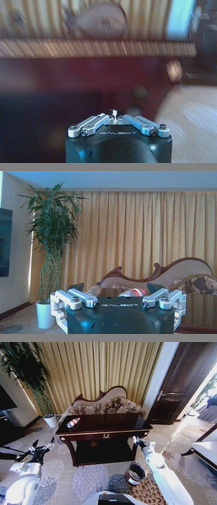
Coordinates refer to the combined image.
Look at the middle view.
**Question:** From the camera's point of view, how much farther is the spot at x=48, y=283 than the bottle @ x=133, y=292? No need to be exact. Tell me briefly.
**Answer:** It's 1.5m deeper.

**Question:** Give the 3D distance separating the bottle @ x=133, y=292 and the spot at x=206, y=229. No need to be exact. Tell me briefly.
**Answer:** Roughly 2.6m in a straight line.

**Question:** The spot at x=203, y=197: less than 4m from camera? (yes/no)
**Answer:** Yes

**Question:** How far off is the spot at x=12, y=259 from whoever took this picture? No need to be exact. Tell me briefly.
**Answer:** Close to 2.3m.

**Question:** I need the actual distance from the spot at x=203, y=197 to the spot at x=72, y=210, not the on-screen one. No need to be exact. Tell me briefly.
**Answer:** Best guess: 2.5m.

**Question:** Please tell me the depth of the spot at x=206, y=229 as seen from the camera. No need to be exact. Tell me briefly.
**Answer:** That's 2.5m.

